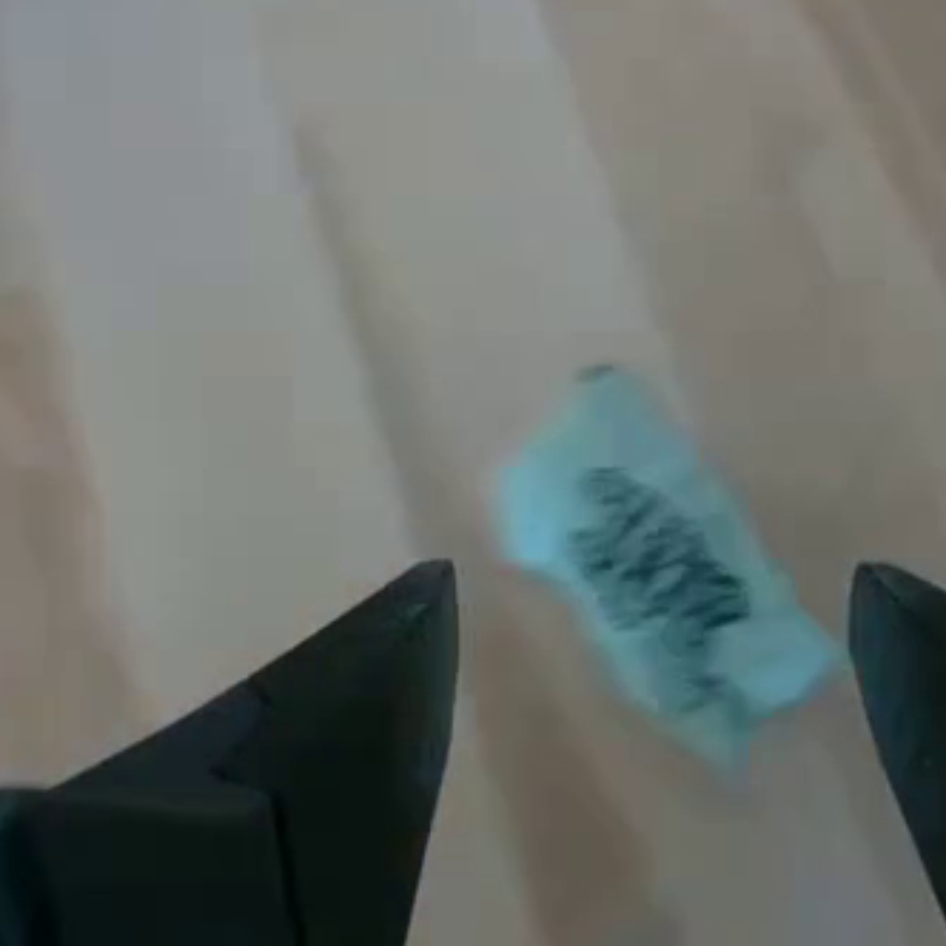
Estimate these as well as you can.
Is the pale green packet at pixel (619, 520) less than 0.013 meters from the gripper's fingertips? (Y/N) N
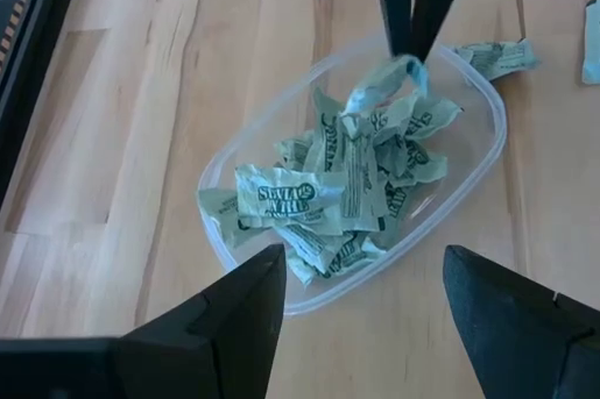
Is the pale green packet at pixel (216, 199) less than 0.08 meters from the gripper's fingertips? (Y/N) N
